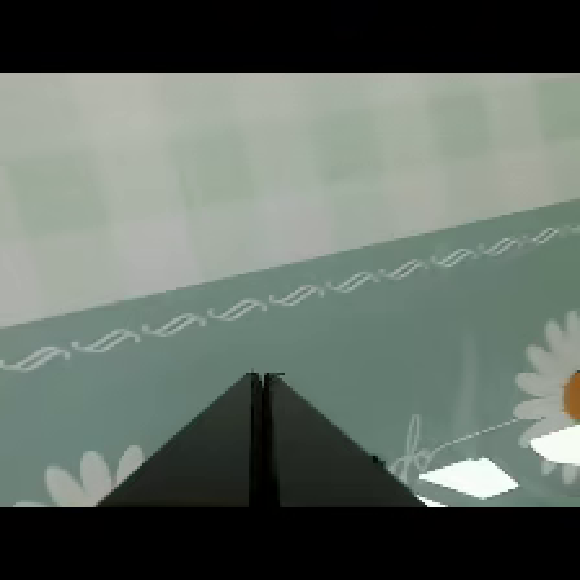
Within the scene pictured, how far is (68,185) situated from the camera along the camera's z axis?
0.979ft

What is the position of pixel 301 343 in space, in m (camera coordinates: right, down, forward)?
(0.018, 0.024, 0.347)

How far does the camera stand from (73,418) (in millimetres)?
307

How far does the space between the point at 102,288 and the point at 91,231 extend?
0.028 m

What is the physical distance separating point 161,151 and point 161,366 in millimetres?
109

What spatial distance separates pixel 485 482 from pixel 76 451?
0.256m

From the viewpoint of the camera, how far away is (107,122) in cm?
30.3

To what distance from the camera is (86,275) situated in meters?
0.304

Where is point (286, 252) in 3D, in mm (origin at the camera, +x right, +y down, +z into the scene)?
(9, -26, 340)

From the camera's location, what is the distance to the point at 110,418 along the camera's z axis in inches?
12.32

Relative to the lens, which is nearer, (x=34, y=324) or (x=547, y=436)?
(x=34, y=324)

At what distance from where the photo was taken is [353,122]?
0.350 meters

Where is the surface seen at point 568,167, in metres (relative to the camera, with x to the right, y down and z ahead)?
(0.195, -0.087, 0.406)

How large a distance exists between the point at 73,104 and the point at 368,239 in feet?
0.566

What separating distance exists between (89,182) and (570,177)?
305 millimetres

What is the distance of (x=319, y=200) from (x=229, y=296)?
0.074 m

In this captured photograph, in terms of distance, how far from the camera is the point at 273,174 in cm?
33.5

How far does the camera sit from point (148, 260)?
0.314 meters

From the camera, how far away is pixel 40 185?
11.57 inches
